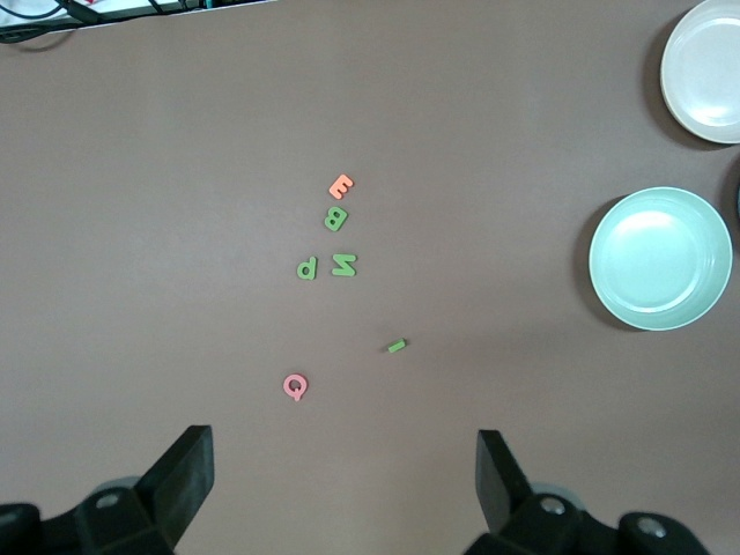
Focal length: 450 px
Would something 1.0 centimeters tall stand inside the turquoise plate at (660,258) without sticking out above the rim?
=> Yep.
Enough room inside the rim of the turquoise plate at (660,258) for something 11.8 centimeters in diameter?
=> Yep.
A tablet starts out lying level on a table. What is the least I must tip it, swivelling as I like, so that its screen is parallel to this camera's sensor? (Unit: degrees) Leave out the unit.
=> 2
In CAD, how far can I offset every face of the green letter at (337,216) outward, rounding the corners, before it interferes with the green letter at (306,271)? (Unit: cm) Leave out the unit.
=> 4.6
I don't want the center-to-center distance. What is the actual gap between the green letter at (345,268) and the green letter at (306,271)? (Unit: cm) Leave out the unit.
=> 2.3
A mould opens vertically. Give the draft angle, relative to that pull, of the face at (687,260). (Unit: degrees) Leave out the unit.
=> 87
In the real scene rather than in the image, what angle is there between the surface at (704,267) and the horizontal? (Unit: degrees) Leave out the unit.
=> 28
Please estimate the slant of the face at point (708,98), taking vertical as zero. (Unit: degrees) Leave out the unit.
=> 90
